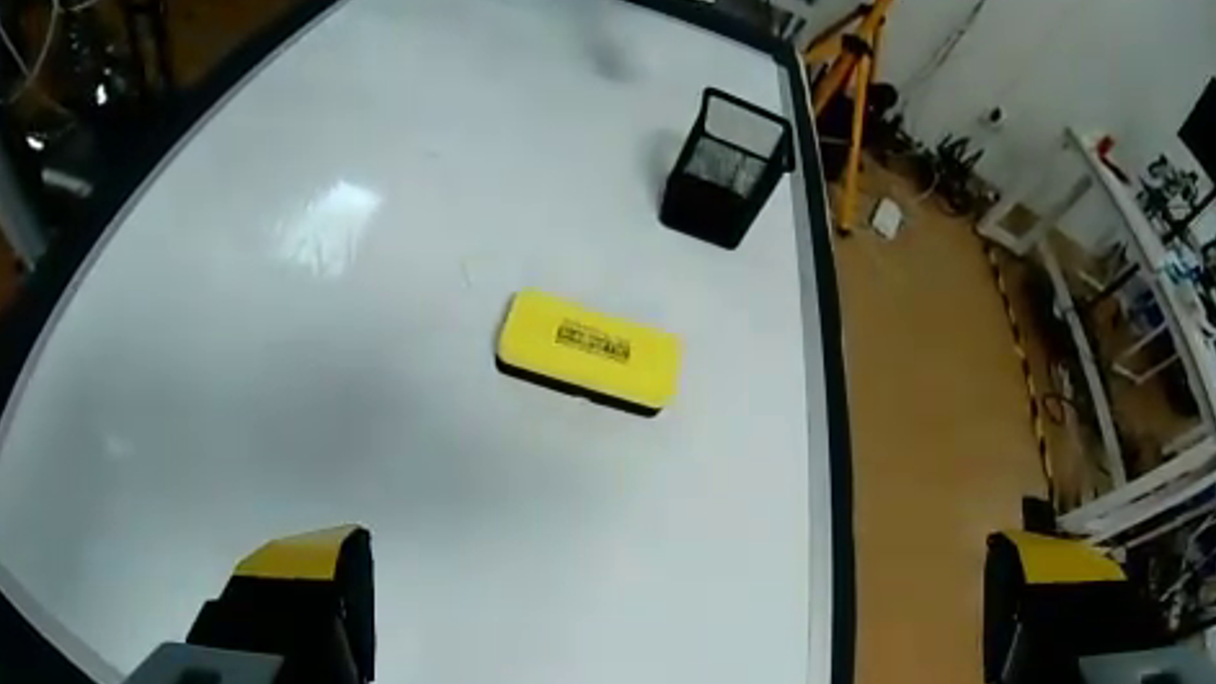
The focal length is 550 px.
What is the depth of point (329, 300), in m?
0.300
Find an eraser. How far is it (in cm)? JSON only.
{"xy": [587, 349], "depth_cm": 33.1}
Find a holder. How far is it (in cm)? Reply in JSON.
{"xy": [721, 169], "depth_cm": 40.0}
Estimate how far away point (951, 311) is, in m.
1.910
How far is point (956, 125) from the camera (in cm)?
252.9
